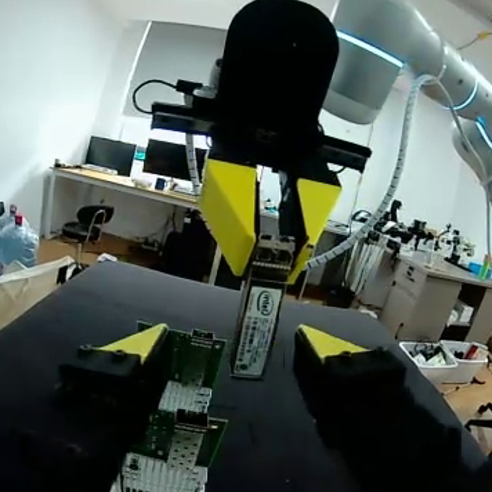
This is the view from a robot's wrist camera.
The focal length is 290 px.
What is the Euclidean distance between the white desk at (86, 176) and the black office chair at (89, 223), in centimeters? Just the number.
70.2
